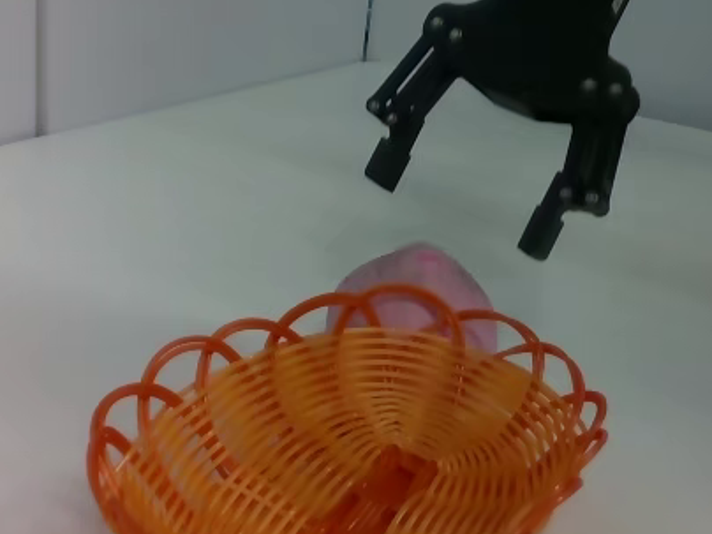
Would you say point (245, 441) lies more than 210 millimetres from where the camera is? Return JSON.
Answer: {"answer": true}
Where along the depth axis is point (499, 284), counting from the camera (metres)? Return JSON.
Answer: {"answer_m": 0.481}
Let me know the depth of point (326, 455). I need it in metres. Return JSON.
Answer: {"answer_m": 0.331}
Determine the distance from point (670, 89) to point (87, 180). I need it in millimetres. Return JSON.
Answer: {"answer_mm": 449}
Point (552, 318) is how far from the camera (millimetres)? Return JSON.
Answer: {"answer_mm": 453}
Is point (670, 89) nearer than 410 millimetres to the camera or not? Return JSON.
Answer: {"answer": false}
